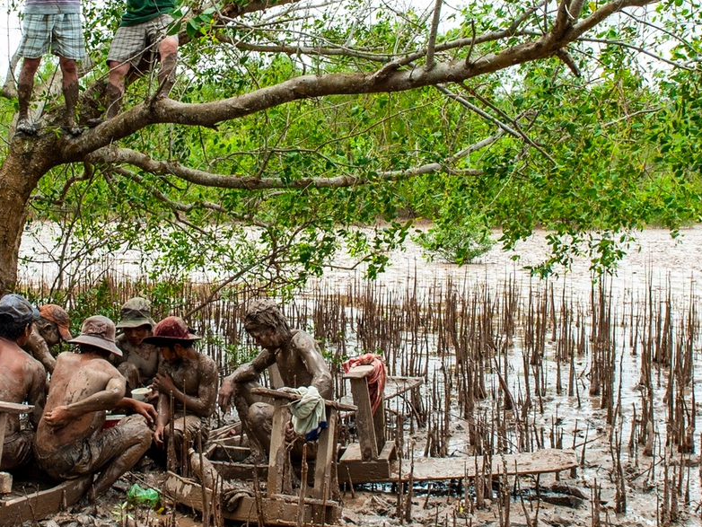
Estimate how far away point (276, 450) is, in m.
4.781
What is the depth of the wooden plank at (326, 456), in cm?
483.2
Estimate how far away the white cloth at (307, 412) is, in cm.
483.6
